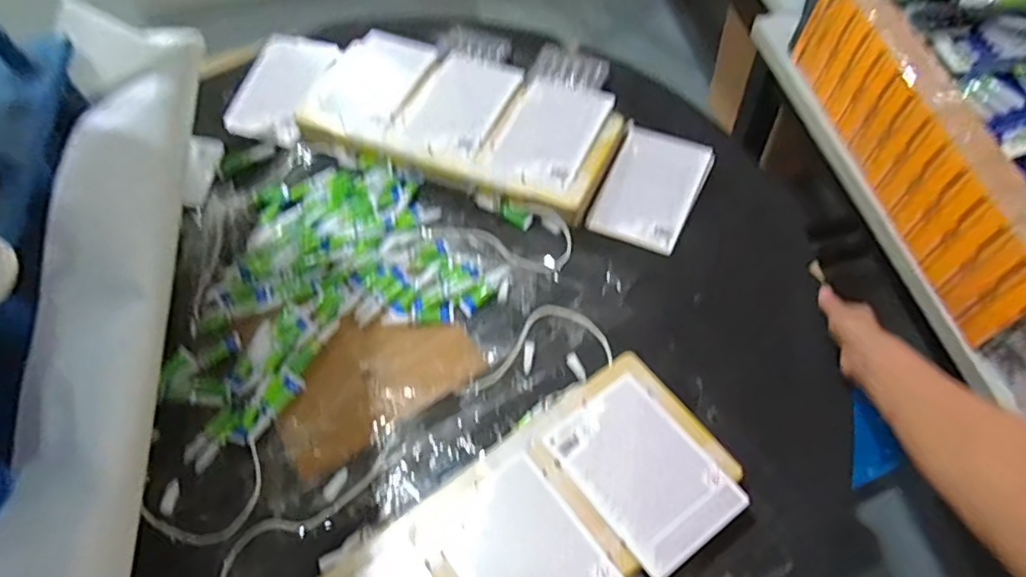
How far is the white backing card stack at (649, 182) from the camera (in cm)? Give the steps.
Opposite edges: (676, 136), (626, 243)
True span: about 15.2 cm
Apparent span = sqrt((676 - 626)^2 + (243 - 136)^2) = 118 px
Focal length: about 570 px
Depth = focal length * true span / apparent span = 570 * 15.2 / 118 = 73.4 cm
